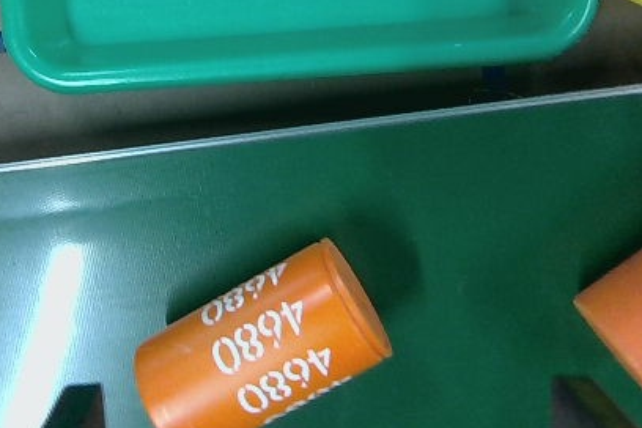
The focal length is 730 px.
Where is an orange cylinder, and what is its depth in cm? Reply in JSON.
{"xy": [295, 329], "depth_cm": 24.2}
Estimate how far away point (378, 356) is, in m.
0.245
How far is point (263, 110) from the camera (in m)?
0.339
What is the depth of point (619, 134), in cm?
26.6
